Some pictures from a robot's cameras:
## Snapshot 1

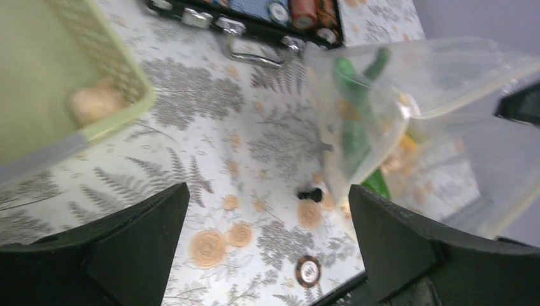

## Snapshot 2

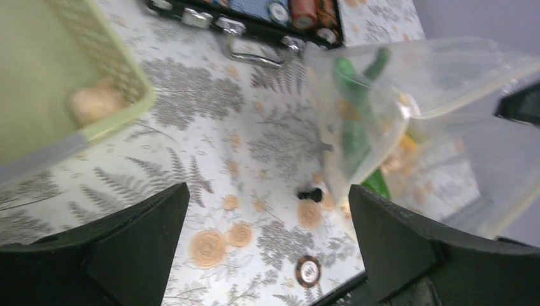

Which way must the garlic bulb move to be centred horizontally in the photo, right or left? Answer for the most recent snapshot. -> Right
